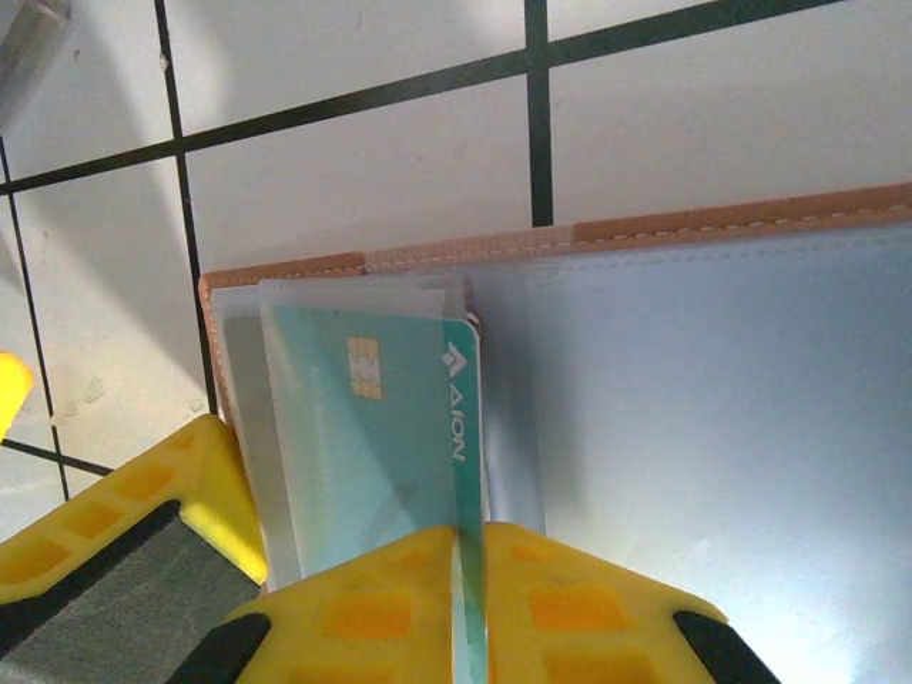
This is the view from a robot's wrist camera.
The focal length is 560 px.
1. how far from the teal card are the gripper tips right now
I need it in inches.
1.2
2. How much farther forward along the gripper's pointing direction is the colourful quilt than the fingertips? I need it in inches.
Not found
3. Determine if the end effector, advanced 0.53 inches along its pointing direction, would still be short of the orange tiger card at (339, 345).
Not found
